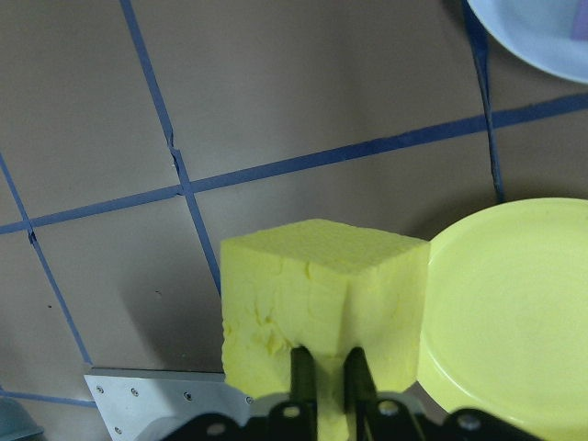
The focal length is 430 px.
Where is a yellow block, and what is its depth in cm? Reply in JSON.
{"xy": [322, 294], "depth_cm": 14.5}
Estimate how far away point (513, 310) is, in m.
0.29
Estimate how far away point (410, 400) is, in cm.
12.0
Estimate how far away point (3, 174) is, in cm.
46.8
